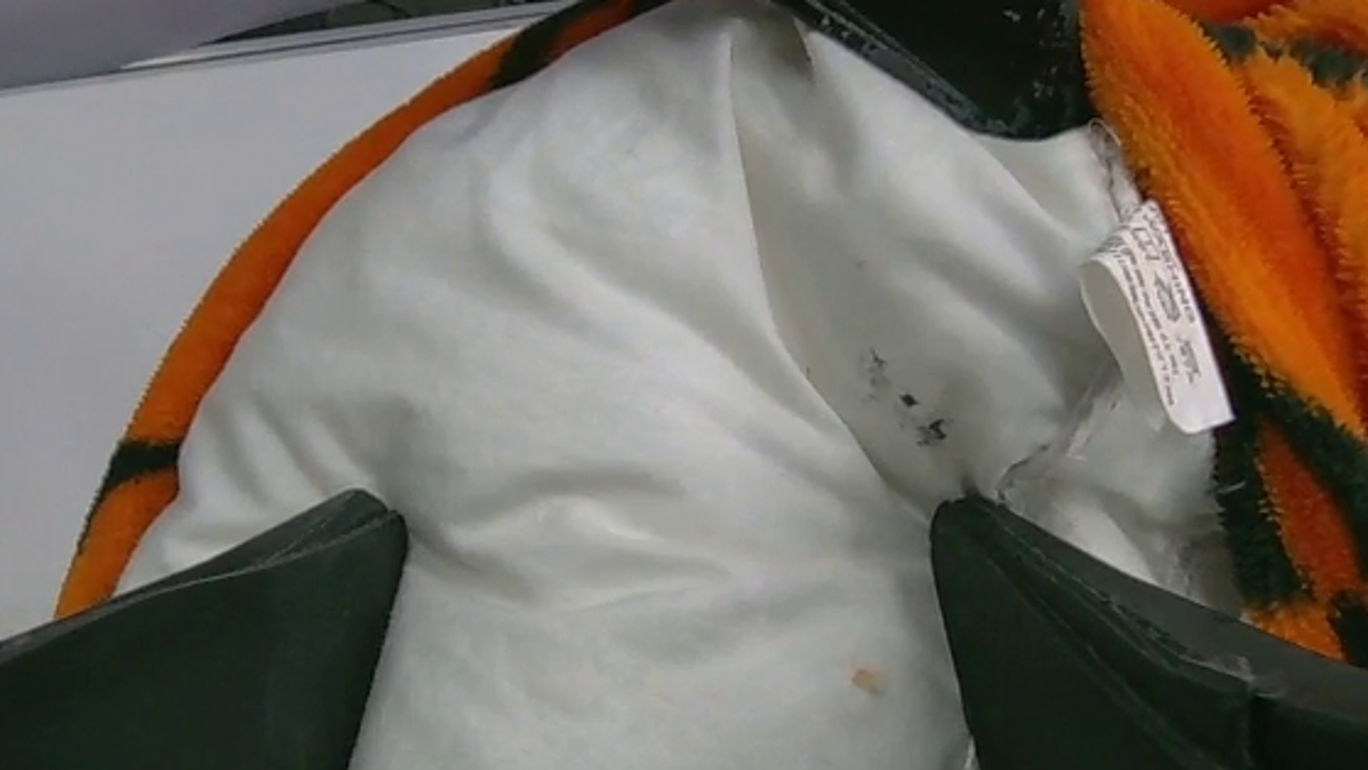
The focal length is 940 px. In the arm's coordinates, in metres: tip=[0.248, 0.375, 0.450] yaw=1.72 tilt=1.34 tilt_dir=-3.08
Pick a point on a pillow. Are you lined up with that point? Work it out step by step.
Pillow: at (641, 616)
Going straight down, the gripper lands at: (656, 511)
Offset right in the image: about -0.008 m
Offset up in the image: about -0.022 m
Image right, in the arm's axes = (cos(yaw), sin(yaw)) = (cos(1.72), sin(1.72)) = (-0.149, 0.989)
Image up, in the arm's axes = (-sin(yaw), cos(yaw)) = (-0.989, -0.149)
Move = offset right * image right + offset up * image up = -0.008 * (-0.149, 0.989) + (-0.022) * (-0.989, -0.149) = (0.023, -0.005) m
Goal = tip + move = (0.248, 0.375) + (0.023, -0.005) = (0.271, 0.370) m
Distance to move = sqrt(0.023^2 + (-0.005)^2) = 0.024 m
Lined up (within 0.02 m)? 0.024 >= 0.02, so no
